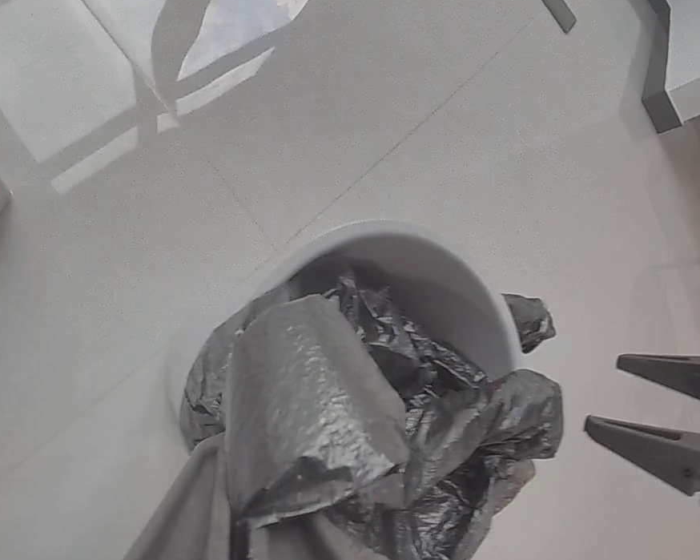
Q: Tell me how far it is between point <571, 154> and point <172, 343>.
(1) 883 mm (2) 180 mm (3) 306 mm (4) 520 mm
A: (1) 883 mm
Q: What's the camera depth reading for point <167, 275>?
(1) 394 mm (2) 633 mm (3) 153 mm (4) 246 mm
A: (1) 394 mm
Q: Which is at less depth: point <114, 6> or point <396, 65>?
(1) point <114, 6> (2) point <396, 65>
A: (1) point <114, 6>
